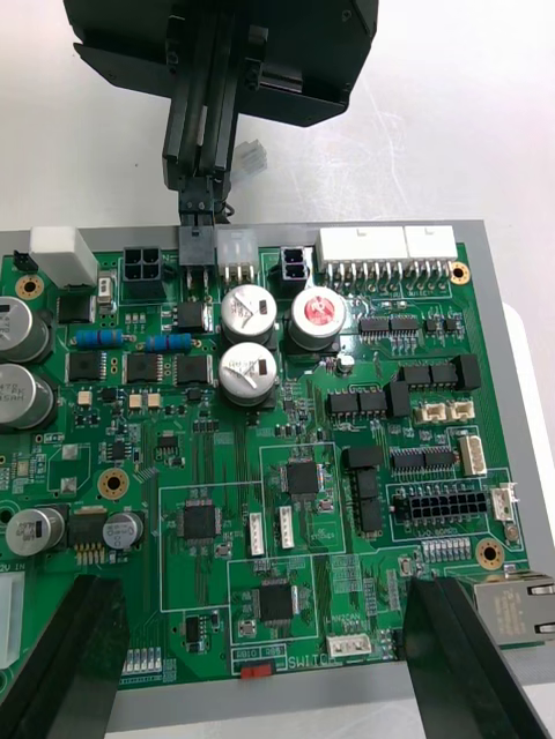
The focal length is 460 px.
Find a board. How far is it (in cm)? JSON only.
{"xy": [199, 483], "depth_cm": 14.3}
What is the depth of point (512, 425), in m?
0.156
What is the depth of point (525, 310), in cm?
34.8
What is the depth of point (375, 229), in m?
0.164
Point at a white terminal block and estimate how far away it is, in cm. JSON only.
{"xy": [63, 255], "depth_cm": 13.8}
